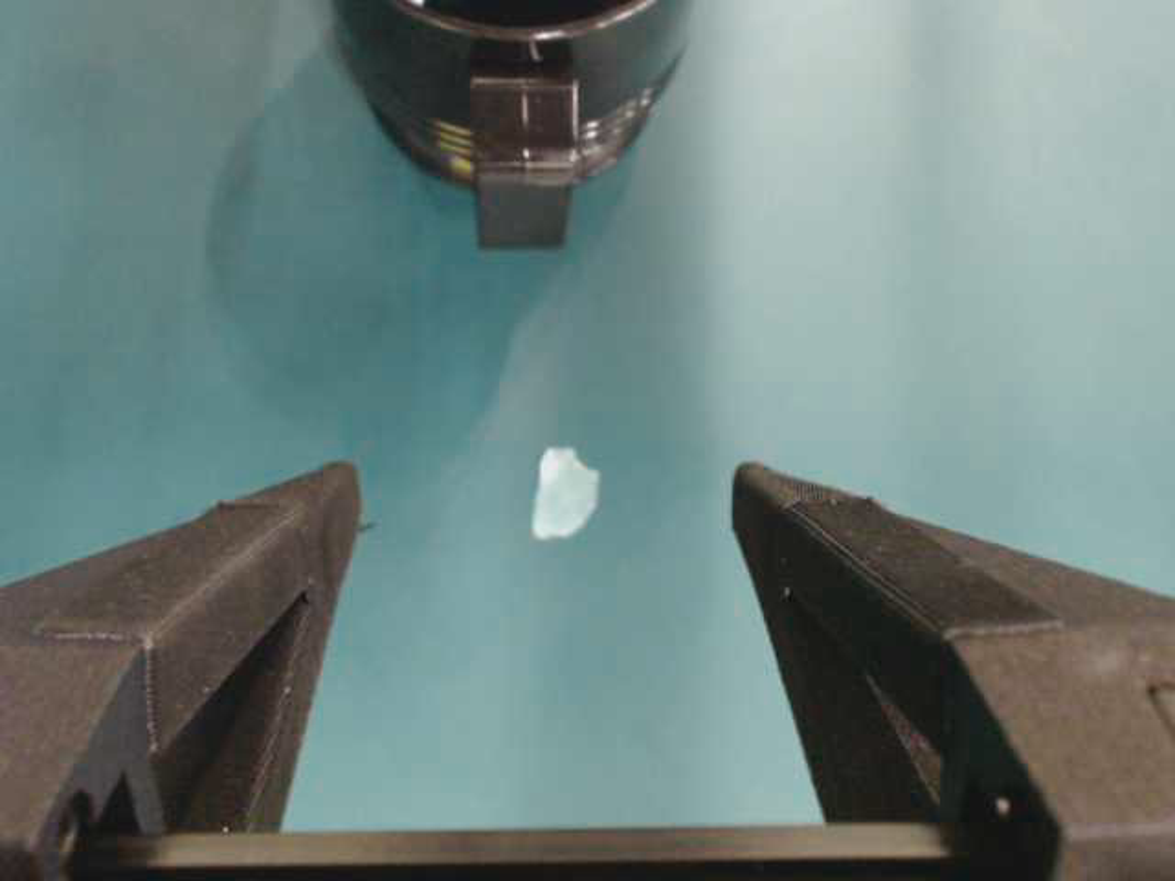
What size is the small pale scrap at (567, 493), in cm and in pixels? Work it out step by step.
Actual size ≈ 1.8 cm
Opposite edges: (561, 539), (573, 450)
Size in the image = √((573 - 561)² + (539 - 450)²) = 90 px
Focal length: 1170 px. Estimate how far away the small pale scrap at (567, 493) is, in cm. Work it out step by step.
Depth = focal length · actual size / size in the image = 1170 · 1.8 / 90 = 23.4 cm
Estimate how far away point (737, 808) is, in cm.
21.8
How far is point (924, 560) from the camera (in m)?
0.116
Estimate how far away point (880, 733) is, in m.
0.131
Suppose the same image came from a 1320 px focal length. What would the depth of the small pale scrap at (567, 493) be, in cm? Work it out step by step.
Depth = focal length · actual size / size in the image = 1320 · 1.8 / 90 = 26.4 cm
